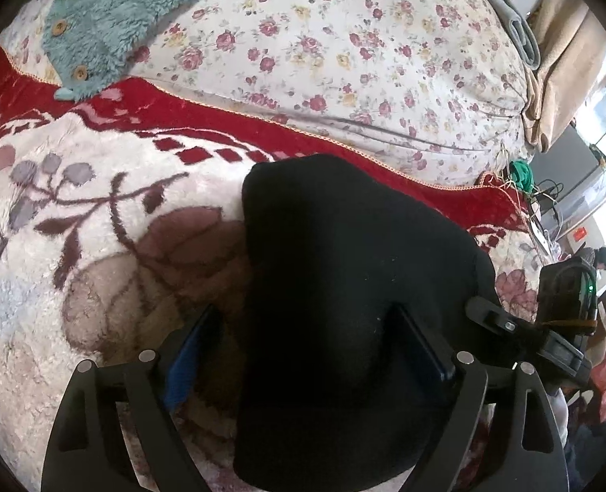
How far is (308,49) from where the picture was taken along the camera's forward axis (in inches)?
10.33

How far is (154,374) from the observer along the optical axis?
6.1 centimetres

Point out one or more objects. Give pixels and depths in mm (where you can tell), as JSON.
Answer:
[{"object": "plush blanket", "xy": [89, 231]}, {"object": "floral quilt", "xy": [349, 64], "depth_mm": 288}, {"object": "pants", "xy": [349, 287]}, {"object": "teal fleece garment", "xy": [101, 28]}]

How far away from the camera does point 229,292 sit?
12.6 cm

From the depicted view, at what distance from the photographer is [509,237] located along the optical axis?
396mm

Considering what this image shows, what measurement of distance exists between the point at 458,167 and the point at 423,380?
0.535 meters

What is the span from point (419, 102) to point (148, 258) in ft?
1.535

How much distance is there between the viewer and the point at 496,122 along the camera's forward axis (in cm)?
44.5

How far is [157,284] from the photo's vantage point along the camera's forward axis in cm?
10.9

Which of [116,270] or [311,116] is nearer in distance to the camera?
[116,270]

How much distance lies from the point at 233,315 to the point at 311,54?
1.119 feet

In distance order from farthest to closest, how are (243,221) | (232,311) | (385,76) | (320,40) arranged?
(385,76)
(320,40)
(243,221)
(232,311)

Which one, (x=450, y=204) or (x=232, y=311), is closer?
(x=232, y=311)

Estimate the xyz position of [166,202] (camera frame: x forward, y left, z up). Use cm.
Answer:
(14.1, 8.9, 2.8)

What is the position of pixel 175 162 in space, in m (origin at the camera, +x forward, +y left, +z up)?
(0.168, 0.101, 0.066)

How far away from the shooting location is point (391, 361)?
95 millimetres

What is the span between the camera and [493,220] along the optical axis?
0.428 m

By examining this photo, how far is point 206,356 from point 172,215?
89 millimetres
